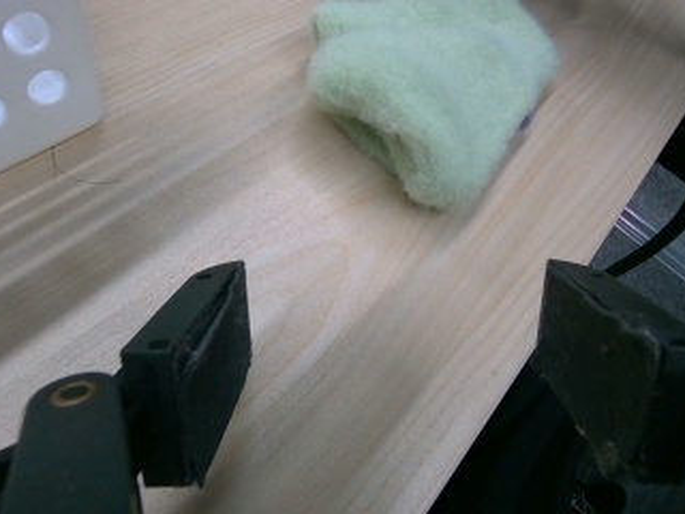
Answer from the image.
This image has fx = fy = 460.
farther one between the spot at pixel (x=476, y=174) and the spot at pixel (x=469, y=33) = spot at pixel (x=469, y=33)
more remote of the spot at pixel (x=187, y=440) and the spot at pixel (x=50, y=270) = spot at pixel (x=50, y=270)
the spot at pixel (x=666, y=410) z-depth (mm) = 63
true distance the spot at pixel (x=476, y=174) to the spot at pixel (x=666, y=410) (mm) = 89
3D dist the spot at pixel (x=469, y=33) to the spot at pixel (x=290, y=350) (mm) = 124
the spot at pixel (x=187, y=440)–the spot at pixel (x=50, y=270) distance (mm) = 73
